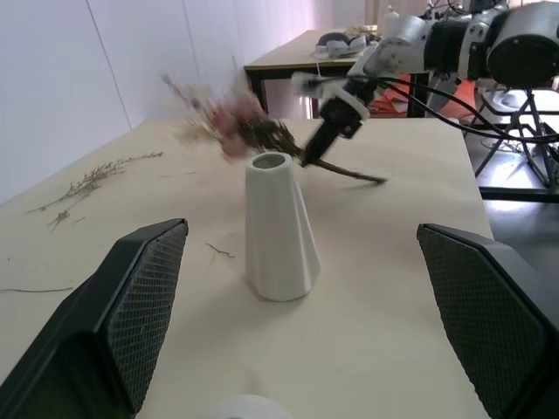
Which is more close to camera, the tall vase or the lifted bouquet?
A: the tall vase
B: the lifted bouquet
A: the tall vase
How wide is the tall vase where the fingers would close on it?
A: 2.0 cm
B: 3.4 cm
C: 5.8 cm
C: 5.8 cm
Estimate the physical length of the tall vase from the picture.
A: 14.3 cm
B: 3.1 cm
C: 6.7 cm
A: 14.3 cm
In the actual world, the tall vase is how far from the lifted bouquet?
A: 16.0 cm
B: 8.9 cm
A: 16.0 cm
